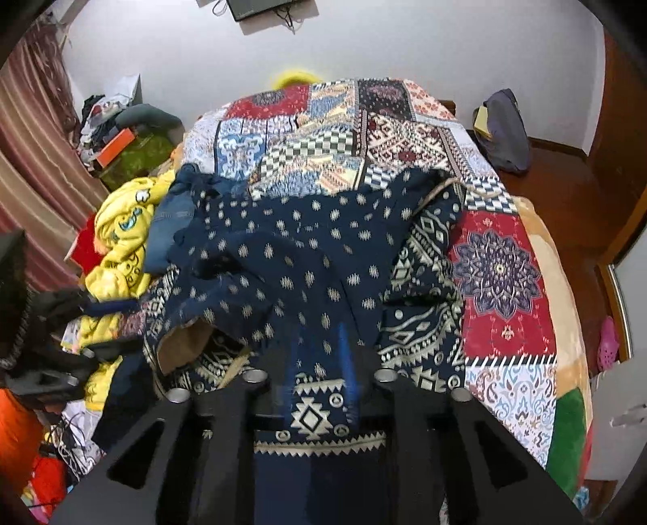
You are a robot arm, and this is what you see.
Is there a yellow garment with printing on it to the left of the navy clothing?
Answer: Yes, a yellow printed garment lies to the left of the navy clothing.
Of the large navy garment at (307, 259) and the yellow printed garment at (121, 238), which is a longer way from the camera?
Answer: yellow printed garment
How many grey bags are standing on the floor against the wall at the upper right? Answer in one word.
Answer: One
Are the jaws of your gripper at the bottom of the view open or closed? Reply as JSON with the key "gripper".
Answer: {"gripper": "open"}
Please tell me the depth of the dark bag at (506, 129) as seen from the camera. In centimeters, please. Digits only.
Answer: 86.2
